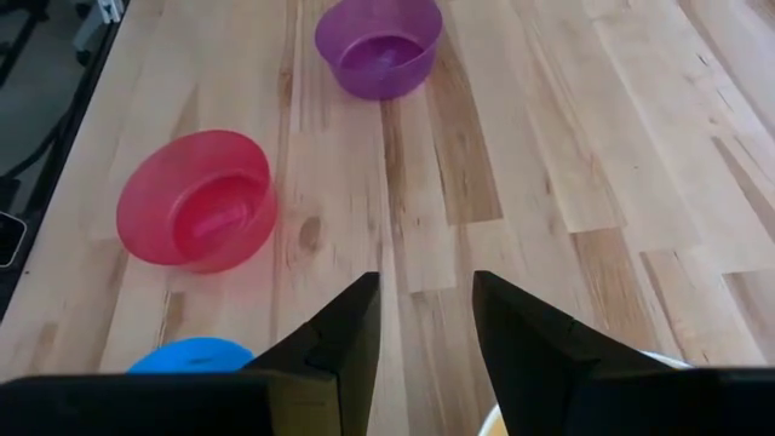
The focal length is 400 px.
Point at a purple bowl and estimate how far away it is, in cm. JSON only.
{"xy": [378, 35], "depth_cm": 41.6}
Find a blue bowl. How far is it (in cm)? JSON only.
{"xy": [197, 355], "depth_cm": 24.2}
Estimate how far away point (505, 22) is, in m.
0.409
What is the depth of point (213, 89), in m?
0.411
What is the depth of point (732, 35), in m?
0.366
